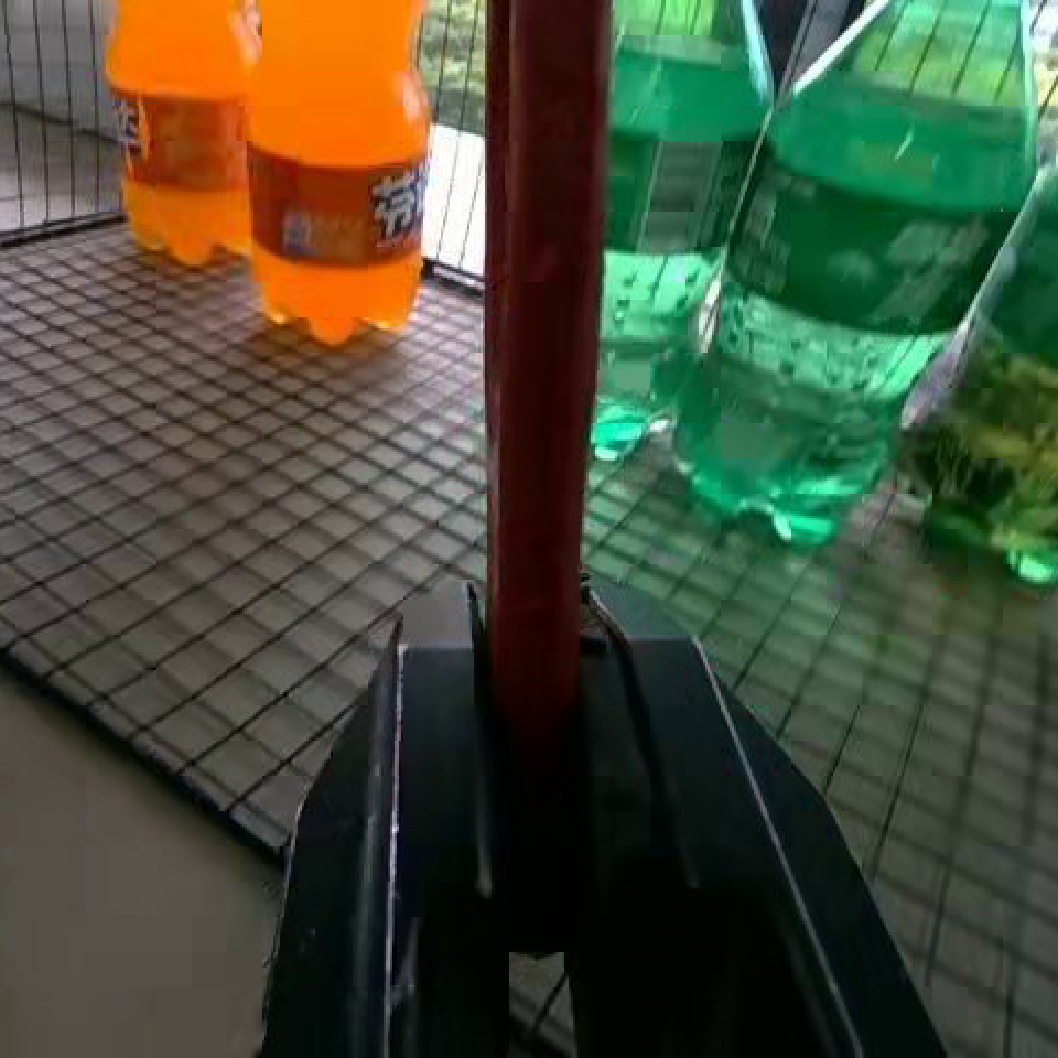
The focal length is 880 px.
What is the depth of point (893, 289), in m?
0.21
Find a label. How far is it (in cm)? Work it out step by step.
Pixel: (347, 219)
Endpoints: (253, 203), (422, 214)
Apparent size = sqrt((422 - 253)^2 + (214 - 203)^2) = 169 px
Real size ≈ 5.8 cm
Distance from the camera = focal length * real size / apparent size = 880 * 5.8 / 169 = 30.2 cm
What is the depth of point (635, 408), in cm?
27.2
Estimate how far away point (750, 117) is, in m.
0.23
